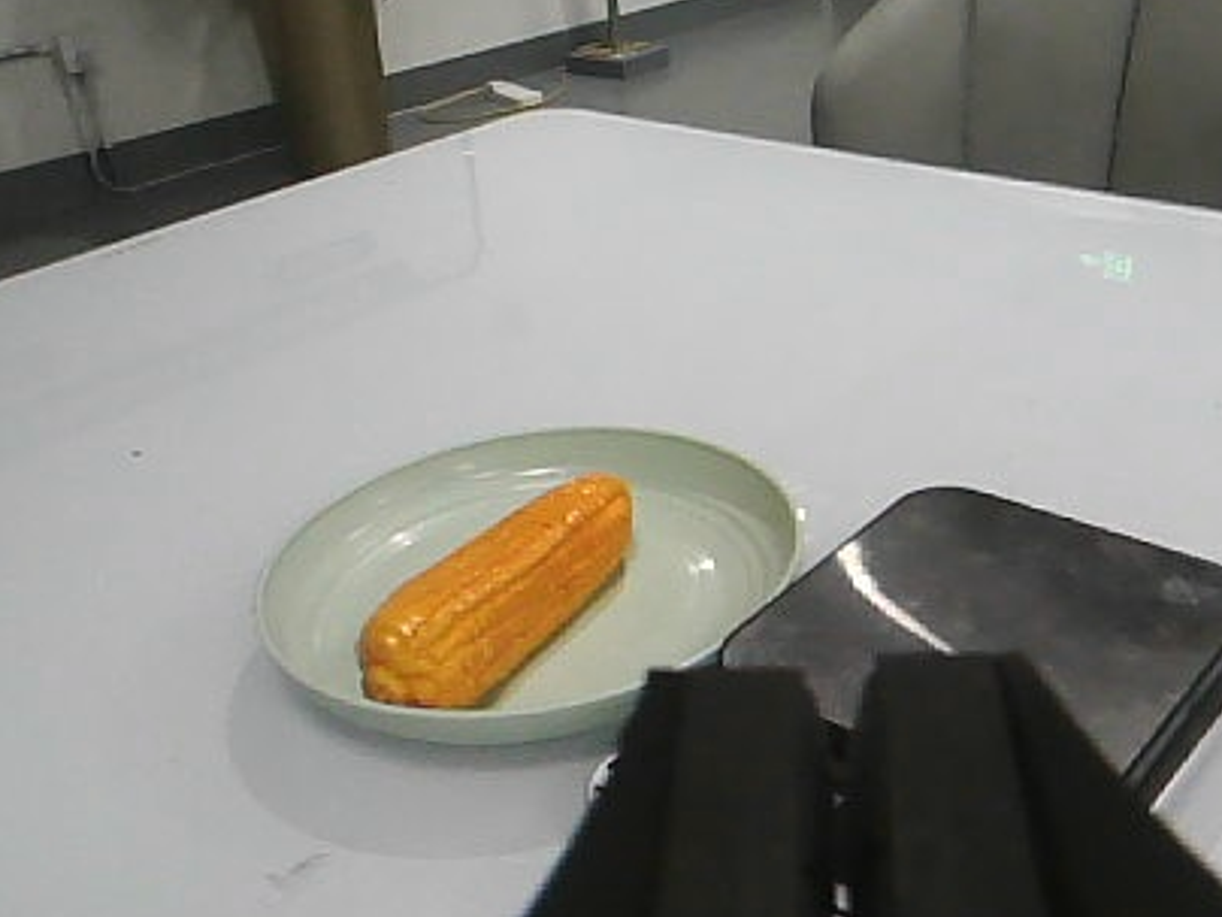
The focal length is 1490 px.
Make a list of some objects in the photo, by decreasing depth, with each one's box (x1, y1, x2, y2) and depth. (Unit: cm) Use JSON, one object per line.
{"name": "light green plate", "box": [257, 430, 799, 744], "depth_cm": 59.0}
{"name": "orange corn cob", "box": [360, 475, 632, 708], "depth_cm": 48.7}

